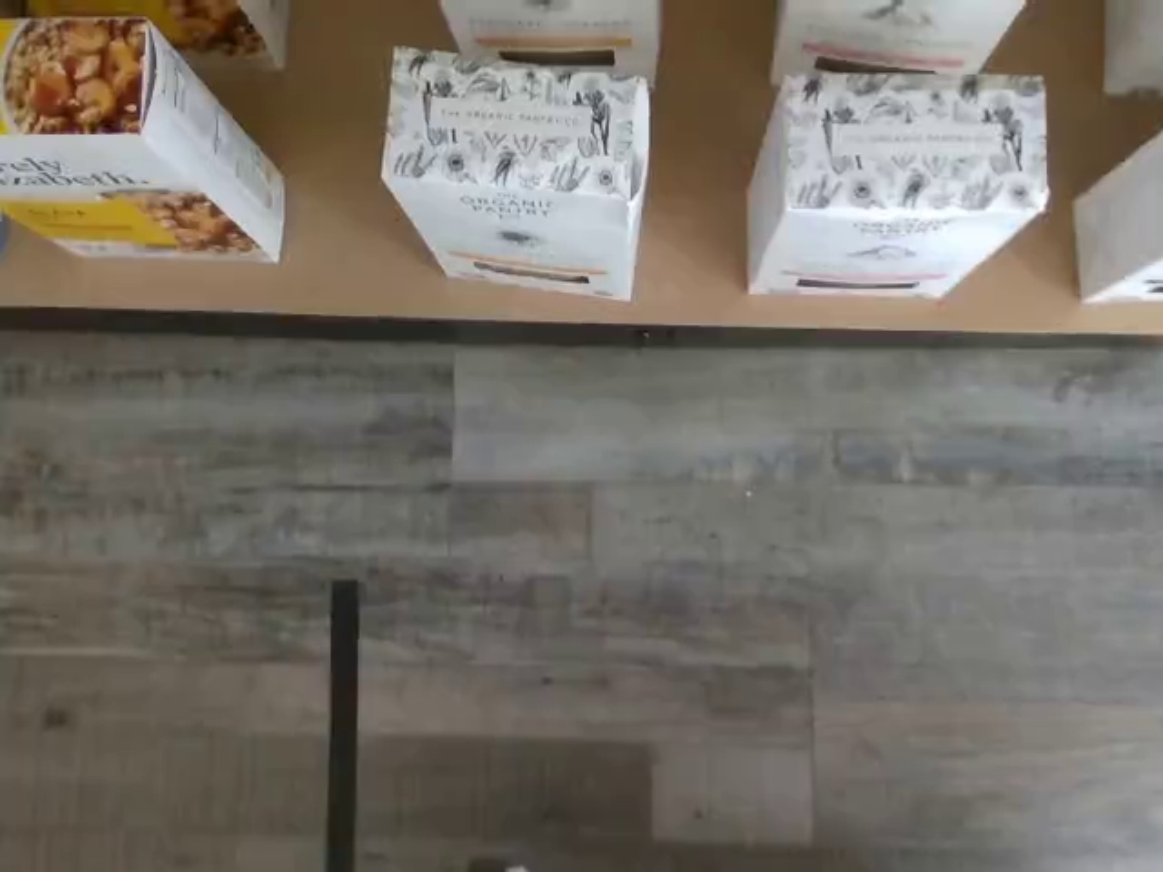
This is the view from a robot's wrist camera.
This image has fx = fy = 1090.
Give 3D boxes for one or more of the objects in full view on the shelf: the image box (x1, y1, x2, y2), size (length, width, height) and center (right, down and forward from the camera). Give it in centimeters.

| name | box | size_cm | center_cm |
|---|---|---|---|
| white patterned box | [749, 73, 1050, 298] | [12.4, 6.5, 18.5] | [15.6, -12.3, 60.0] |
| white patterned box | [382, 47, 649, 300] | [12.4, 6.4, 19.1] | [-2.6, -12.9, 60.6] |

